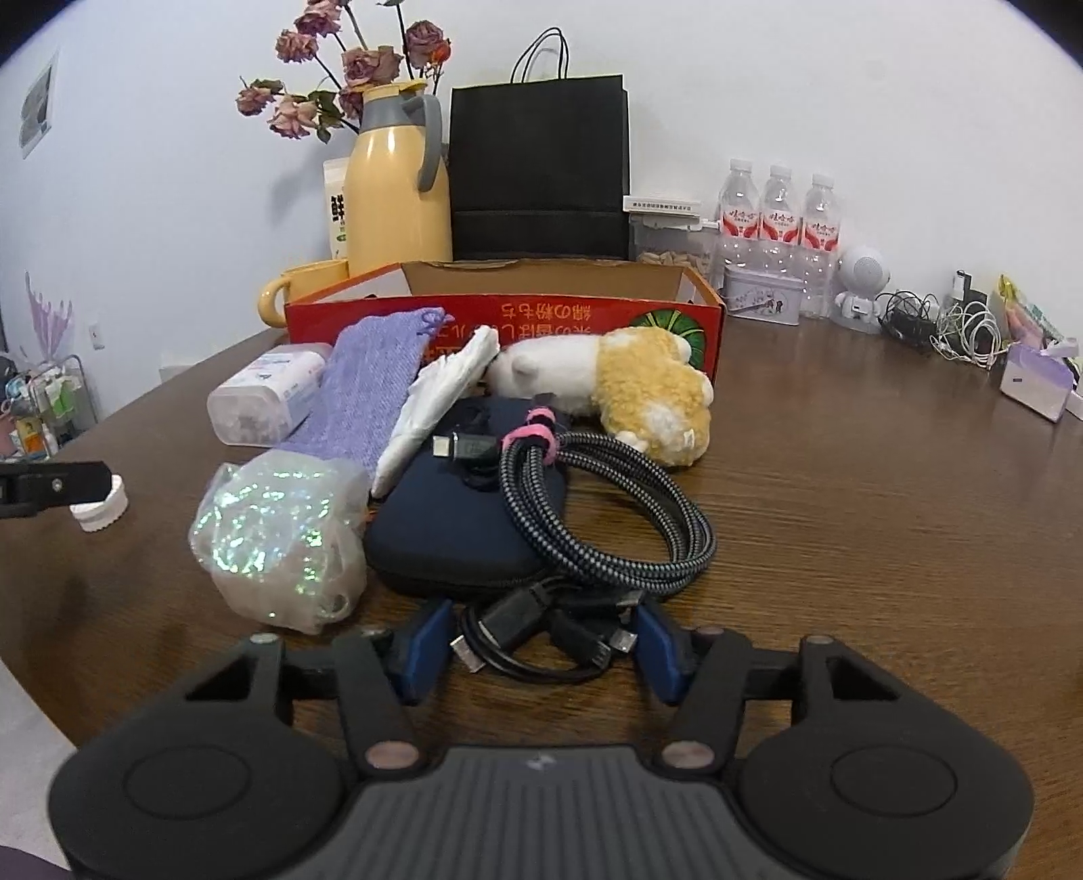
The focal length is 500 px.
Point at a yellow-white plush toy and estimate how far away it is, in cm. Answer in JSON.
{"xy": [656, 401], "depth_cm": 23.6}
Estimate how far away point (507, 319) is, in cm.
32.7
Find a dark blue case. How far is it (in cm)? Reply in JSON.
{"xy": [441, 536], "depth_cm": 17.5}
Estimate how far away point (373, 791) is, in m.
0.048
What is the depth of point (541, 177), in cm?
59.7
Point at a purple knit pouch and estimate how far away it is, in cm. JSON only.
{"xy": [373, 361], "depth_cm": 29.2}
